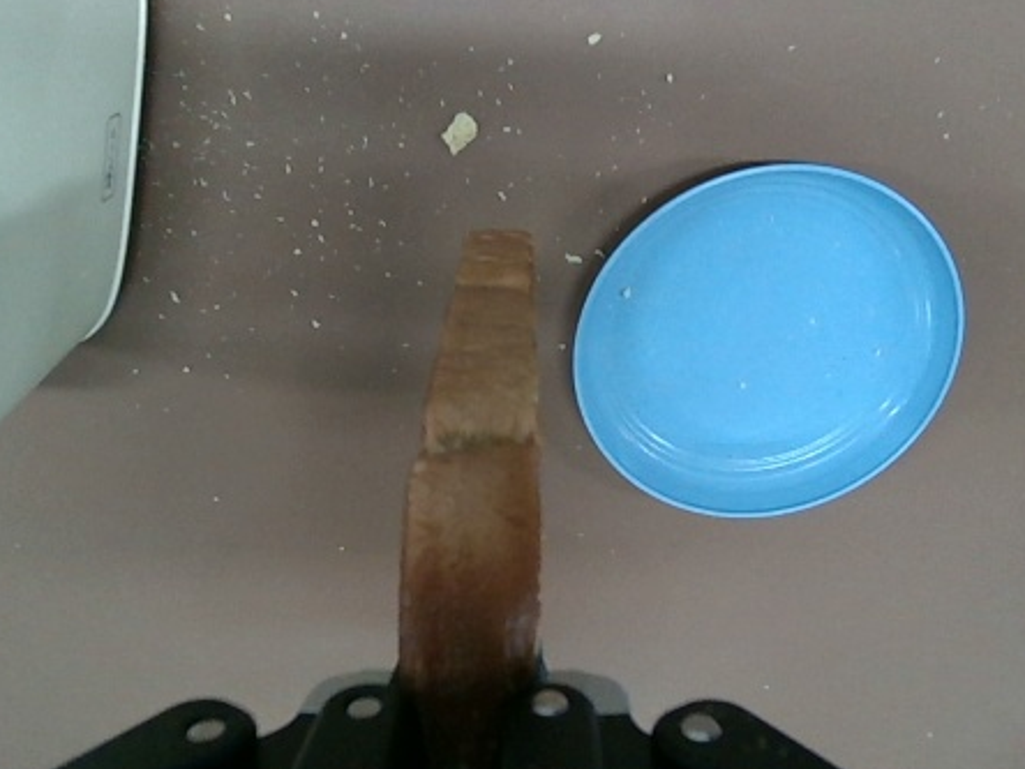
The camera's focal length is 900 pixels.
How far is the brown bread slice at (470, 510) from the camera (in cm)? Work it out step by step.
Actual size ≈ 1.8 cm
Edge pixels: (404, 508), (542, 514)
Apparent size = √((542 - 404)² + (514 - 508)²) = 138 px
Distance = focal length · actual size / apparent size = 900 · 1.8 / 138 = 11.7 cm
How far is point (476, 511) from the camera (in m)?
0.116
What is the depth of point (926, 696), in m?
0.581
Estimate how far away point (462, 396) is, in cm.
13.0
